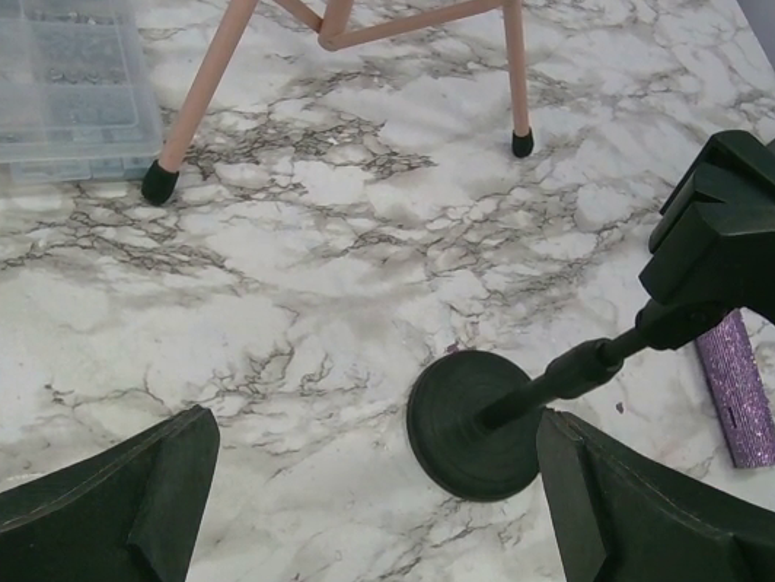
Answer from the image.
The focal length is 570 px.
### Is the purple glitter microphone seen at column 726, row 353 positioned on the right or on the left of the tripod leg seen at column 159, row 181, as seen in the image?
right

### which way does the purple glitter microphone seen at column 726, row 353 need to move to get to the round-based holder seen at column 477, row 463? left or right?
left

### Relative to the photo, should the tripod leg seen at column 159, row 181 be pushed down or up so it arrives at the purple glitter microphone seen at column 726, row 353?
down

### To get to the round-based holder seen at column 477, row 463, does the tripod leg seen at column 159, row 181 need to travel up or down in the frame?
down

